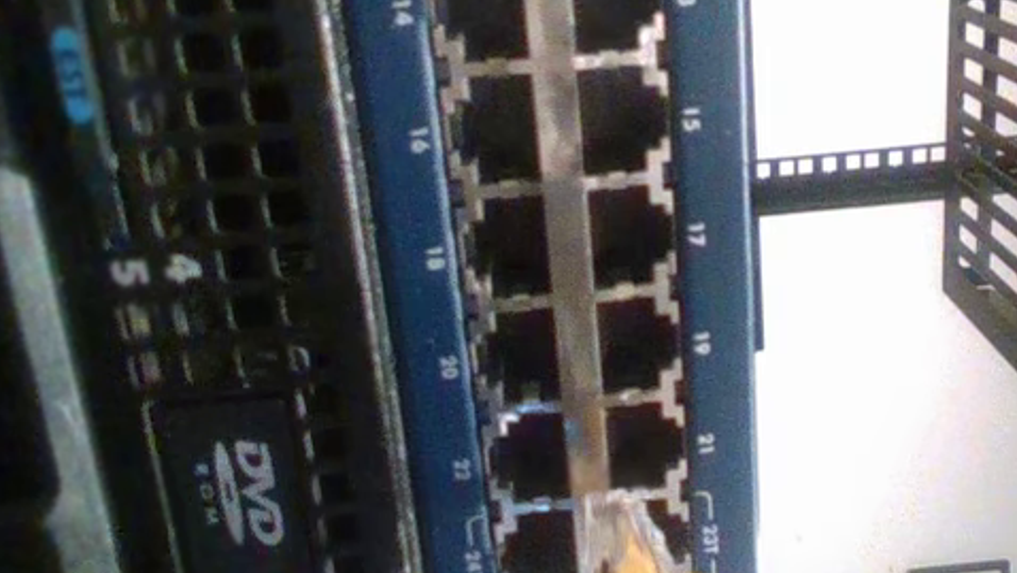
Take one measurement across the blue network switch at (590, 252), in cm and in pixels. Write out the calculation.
Actual span ≈ 4.4 cm
Edge pixels: (384, 260), (752, 246)
Apparent span = √((752 - 384)² + (260 - 246)²) = 368 px
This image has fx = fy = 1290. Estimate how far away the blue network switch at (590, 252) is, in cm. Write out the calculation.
Distance from the camera = focal length · actual span / apparent span = 1290 · 4.4 / 368 = 15.4 cm
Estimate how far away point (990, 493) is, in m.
3.004
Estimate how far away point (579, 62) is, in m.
0.147
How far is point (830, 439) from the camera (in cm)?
295.1
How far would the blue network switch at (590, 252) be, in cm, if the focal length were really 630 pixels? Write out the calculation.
Distance from the camera = focal length · actual span / apparent span = 630 · 4.4 / 368 = 7.5 cm
